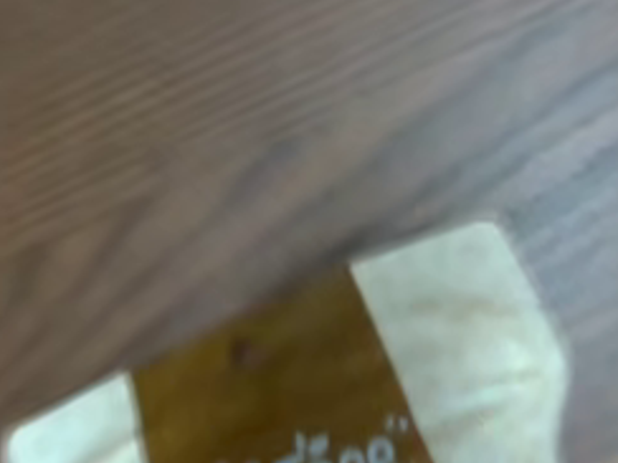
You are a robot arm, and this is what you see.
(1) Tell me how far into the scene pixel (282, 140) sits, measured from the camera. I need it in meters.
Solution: It's about 0.244 m away.
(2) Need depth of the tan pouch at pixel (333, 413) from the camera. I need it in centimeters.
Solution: Roughly 20.6 cm.
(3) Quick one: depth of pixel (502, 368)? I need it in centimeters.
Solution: The camera is 20.8 cm from pixel (502, 368).
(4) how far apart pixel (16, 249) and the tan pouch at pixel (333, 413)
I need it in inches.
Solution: approx 4.6 in
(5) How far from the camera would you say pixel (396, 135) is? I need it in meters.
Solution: Estimated at 0.238 m.
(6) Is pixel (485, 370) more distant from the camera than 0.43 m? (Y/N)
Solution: N
